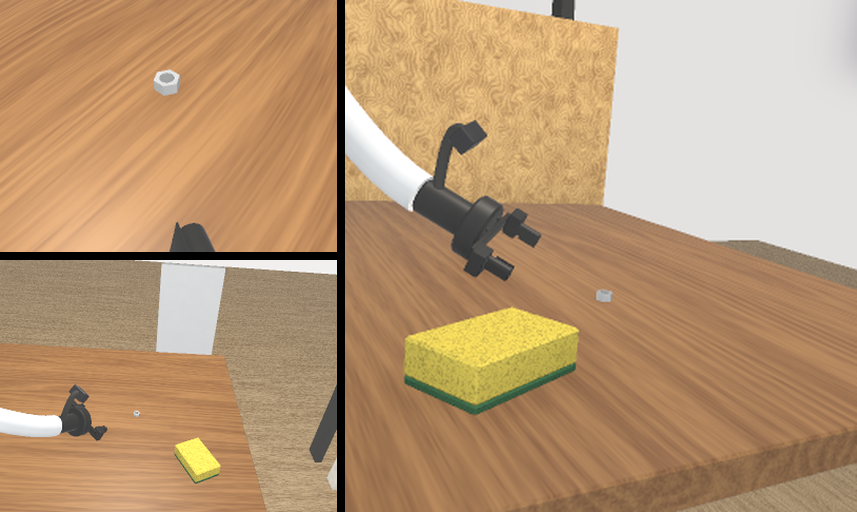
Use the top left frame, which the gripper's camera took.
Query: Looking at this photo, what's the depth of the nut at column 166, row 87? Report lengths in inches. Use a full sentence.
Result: From the lens, the nut at column 166, row 87 is about 8.3in away.
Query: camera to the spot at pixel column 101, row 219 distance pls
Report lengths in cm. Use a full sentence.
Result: From the lens, the spot at pixel column 101, row 219 is about 15.4cm away.
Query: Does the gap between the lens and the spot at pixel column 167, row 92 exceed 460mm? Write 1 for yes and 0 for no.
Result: 0
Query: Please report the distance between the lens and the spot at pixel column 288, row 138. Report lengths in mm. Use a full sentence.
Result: The camera is separated from the spot at pixel column 288, row 138 by 187mm.
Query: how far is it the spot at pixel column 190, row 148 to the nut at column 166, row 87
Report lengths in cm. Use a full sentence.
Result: The vector from the spot at pixel column 190, row 148 to the nut at column 166, row 87 has a length of 4.8cm.
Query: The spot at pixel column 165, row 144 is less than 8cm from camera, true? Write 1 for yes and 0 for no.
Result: 0
